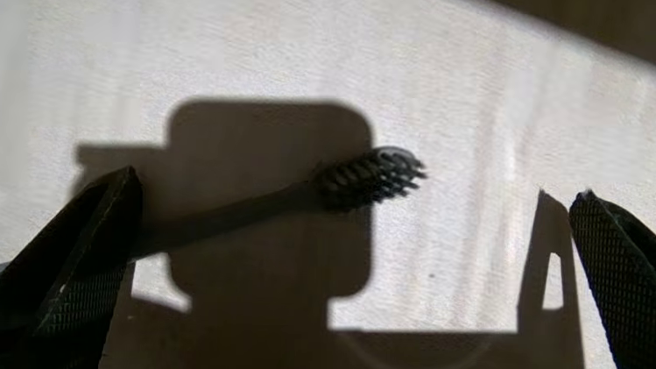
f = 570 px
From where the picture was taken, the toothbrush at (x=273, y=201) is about 12.1cm away.
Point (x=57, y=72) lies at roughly 11.4cm from the camera.
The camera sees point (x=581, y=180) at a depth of 13.2cm.
